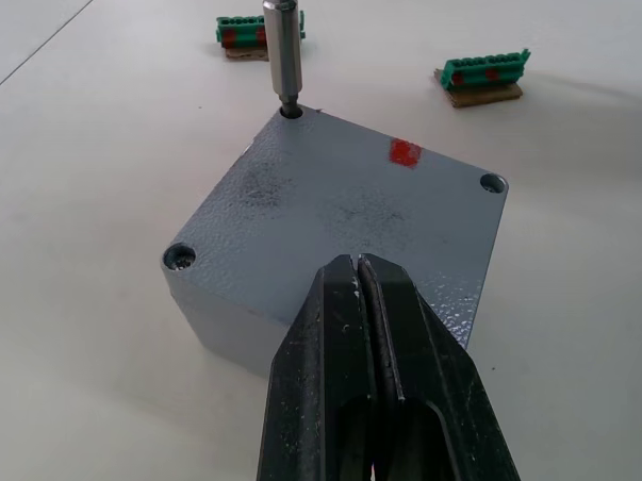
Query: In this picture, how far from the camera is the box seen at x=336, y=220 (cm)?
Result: About 11.5 centimetres.
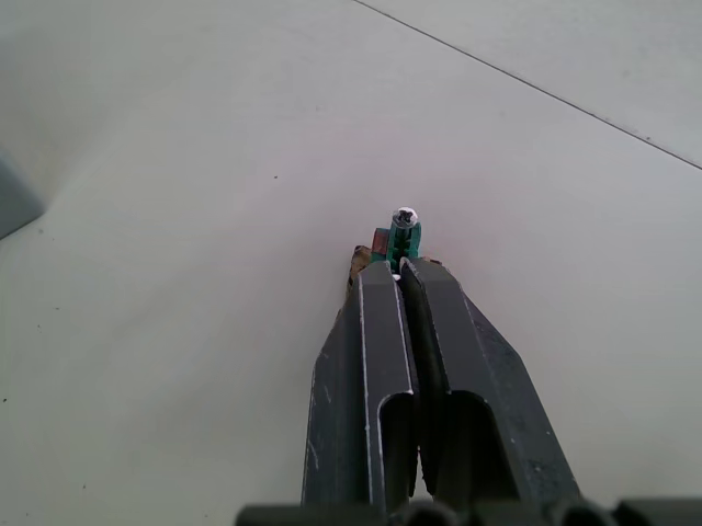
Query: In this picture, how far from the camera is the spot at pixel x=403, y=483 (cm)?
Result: About 6.1 centimetres.
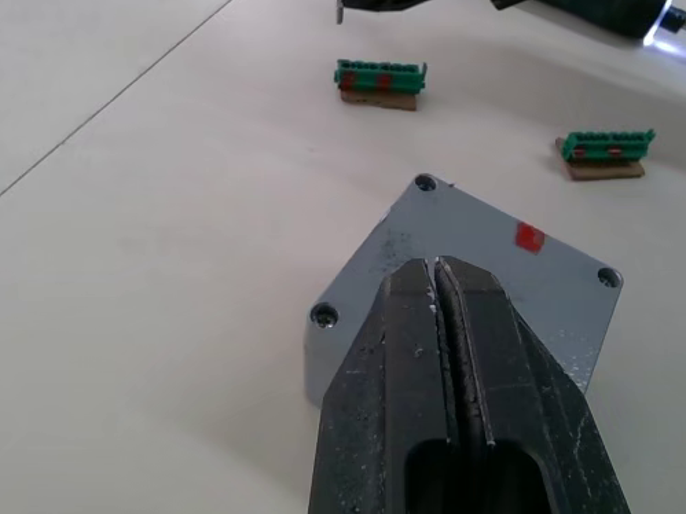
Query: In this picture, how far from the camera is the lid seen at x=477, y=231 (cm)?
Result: About 17.5 centimetres.
